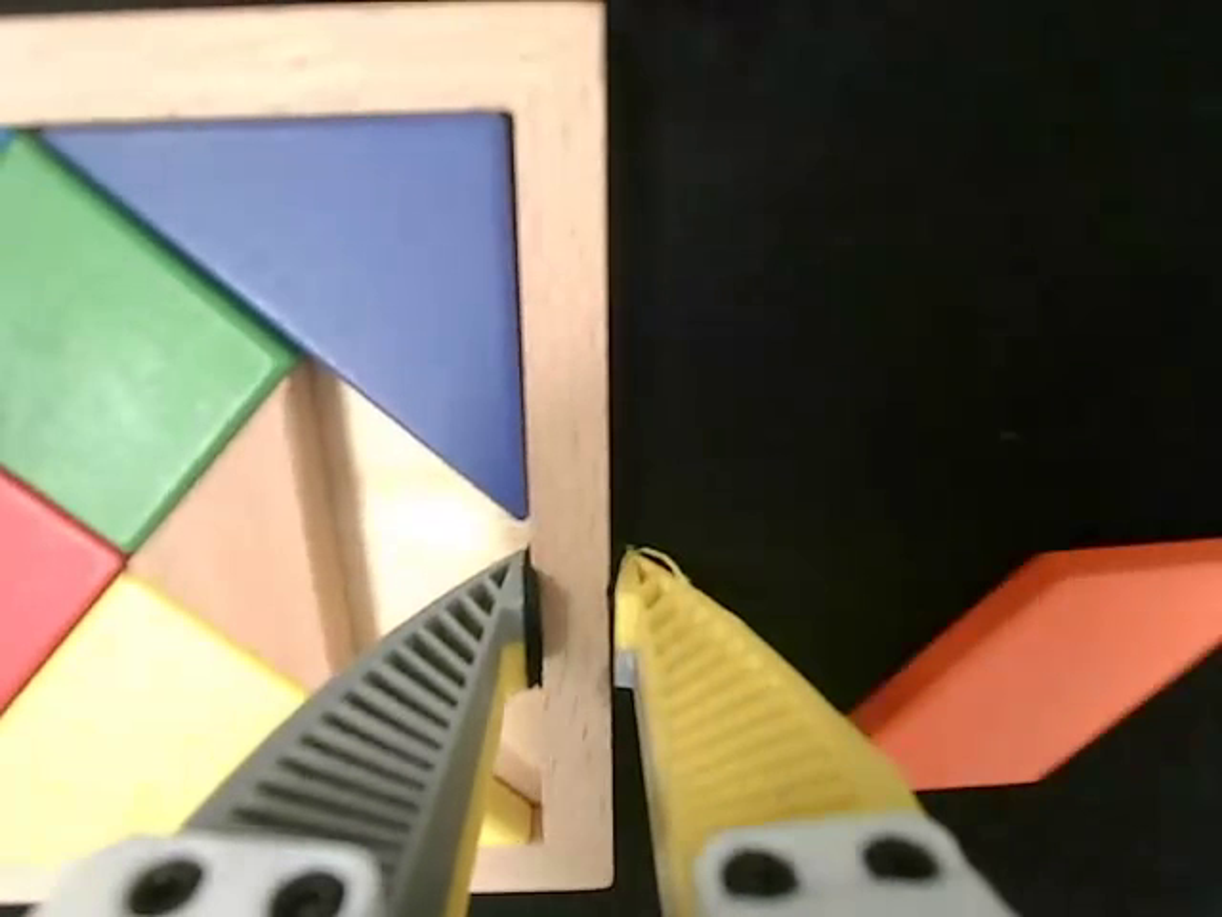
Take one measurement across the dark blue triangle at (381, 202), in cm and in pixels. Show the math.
Actual size ≈ 3.4 cm
Edges: (281, 329), (451, 115)
Size in the image = √((451 - 281)² + (329 - 115)²) = 273 px
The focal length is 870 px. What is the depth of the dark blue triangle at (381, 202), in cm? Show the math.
Distance = focal length · actual size / size in the image = 870 · 3.4 / 273 = 10.8 cm
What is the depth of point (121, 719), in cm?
13.4
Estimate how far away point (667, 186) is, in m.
0.102
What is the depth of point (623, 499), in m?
0.116
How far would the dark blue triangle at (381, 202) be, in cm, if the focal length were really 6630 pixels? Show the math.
Distance = focal length · actual size / size in the image = 6630 · 3.4 / 273 = 82.6 cm
